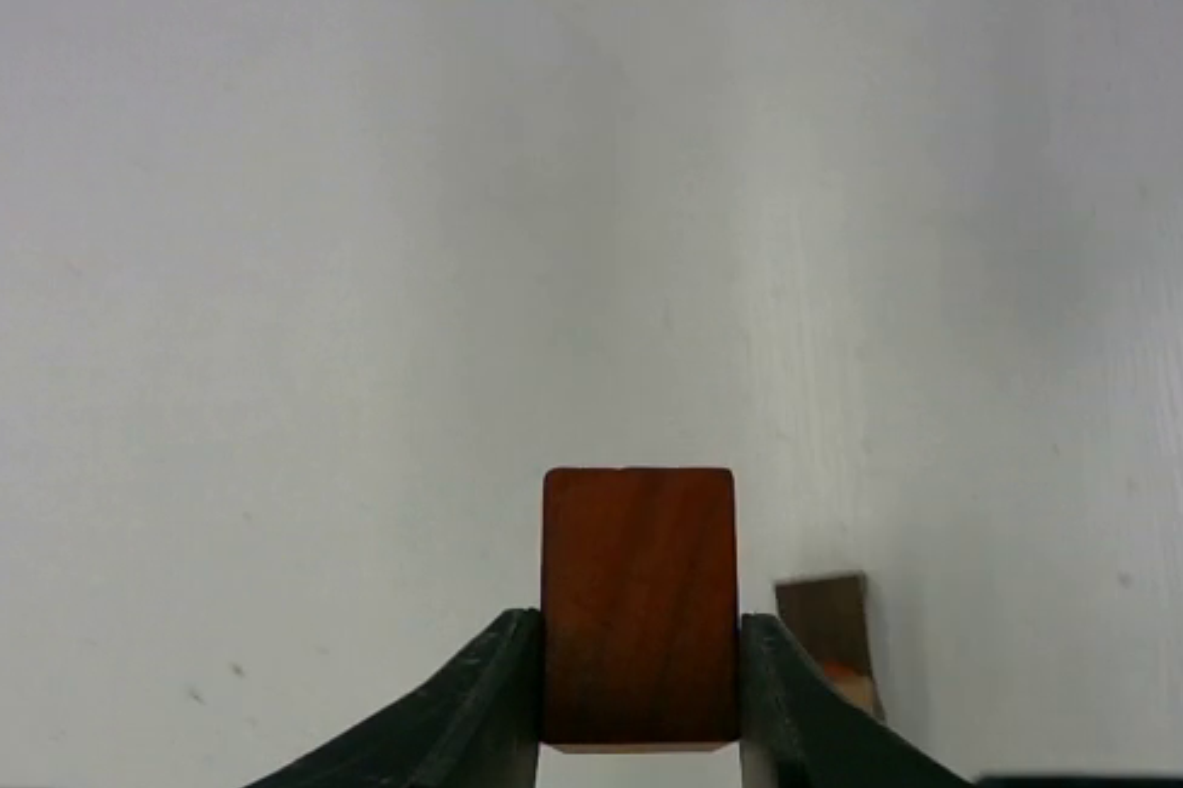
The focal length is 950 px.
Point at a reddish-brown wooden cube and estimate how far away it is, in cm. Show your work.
Position in the image: (638, 600)
Edges: (639, 469), (639, 750)
Span in pixels = 750 - 469 = 281 px
Actual span ~ 4.4 cm
Distance from the camera = focal length * actual span / span in pixels = 950 * 4.4 / 281 = 14.9 cm
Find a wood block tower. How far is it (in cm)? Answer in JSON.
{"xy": [830, 626], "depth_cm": 35.0}
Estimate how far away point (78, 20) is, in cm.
54.1
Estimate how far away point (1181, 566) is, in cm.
33.6
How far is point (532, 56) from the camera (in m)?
0.45
